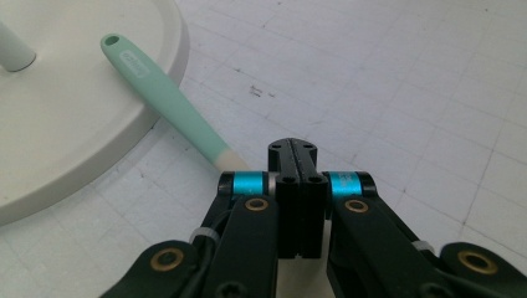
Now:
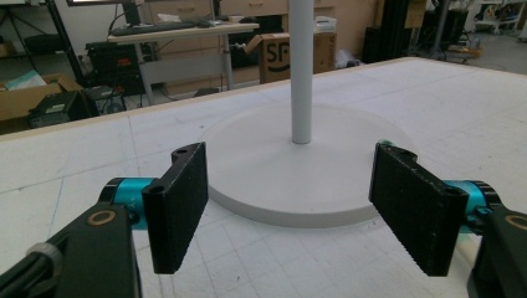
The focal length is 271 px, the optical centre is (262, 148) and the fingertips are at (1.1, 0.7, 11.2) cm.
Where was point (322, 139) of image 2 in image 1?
[55, 51]
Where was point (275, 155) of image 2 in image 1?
out of view
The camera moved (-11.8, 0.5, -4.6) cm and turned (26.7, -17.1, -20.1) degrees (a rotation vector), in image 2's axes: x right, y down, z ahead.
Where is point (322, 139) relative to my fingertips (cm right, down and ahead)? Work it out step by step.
Same point in image 1: (55, 51)
Lens distortion: small
Corrected for the turn = (55, 51) rotated by (-26.7, 17.1, 20.1) degrees = (188, 145)
Disparity in x = 188 − 322 = -134 px
Pixels from centre = 188 − 262 = -74 px
Depth = (focal length × move right − pixels from centre × move ahead) / disparity = (271 × (-11.8) − (-74) × (-4.6)) / (-134) = (-3197.8 − 340.4) / (-134) = -3538.2 / (-134) = 26.4 cm
Right of the camera = (x − centre x) × depth / focal length = (322 − 262) × 26.4 / 271 = 5.8 cm
Down from the camera = (y − centre y) × depth / focal length = (139 − 148) × 26.4 / 271 = -0.9 cm
From the fingertips = (right, down, depth) − fingertips = (5.8, -0.9, 26.4) − (1.1, 0.7, 11.2) = (4.7, -1.6, 15.2) cm
Between the fingers? no
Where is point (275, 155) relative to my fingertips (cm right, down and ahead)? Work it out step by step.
Same point in image 1: out of view, so can't triangulate
Depth ≈ 24.1 cm
Right of the camera = (x − centre x) × depth / focal length = (275 − 262) × 24.1 / 271 = 1.2 cm
Down from the camera = (y − centre y) × depth / focal length = (155 − 148) × 24.1 / 271 = 0.6 cm
From the fingertips = (right, down, depth) − fingertips = (1.2, 0.6, 24.1) − (1.1, 0.7, 11.2) = (0.1, -0.1, 12.9) cm
Between the fingers? no
